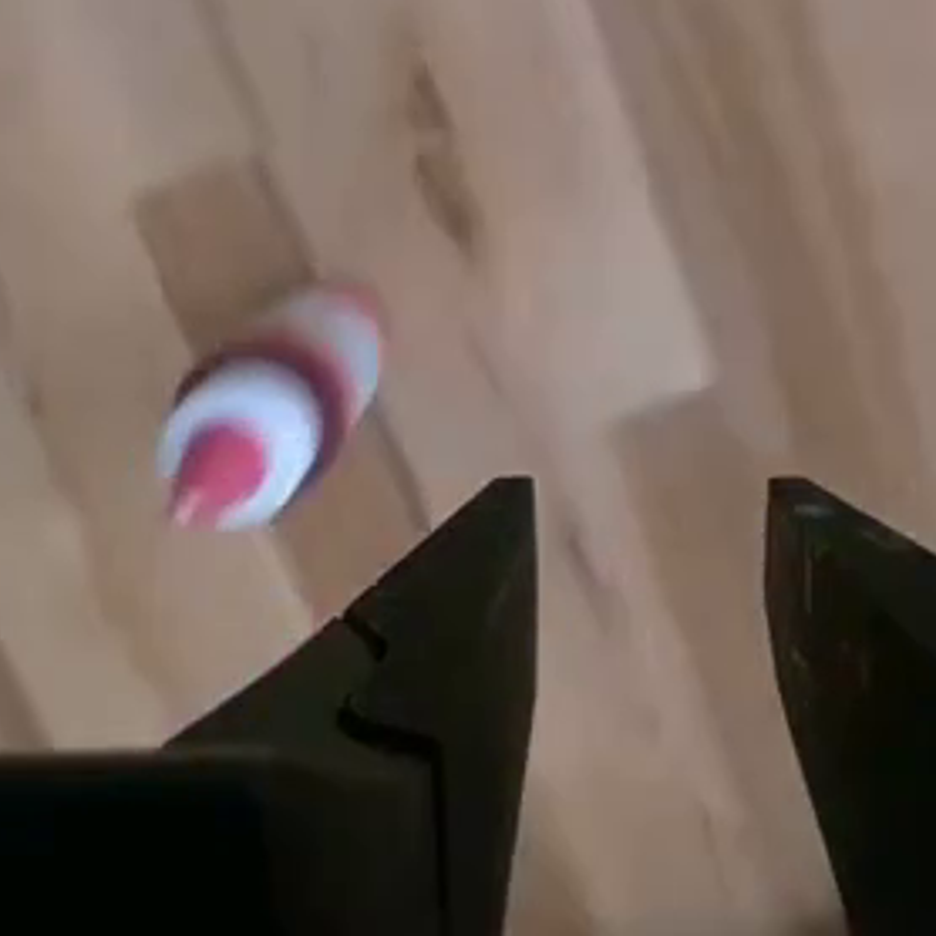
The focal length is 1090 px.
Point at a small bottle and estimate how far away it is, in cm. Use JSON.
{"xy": [274, 398], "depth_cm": 20.7}
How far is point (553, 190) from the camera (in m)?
0.288
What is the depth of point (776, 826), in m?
0.330
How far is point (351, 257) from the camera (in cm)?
29.1
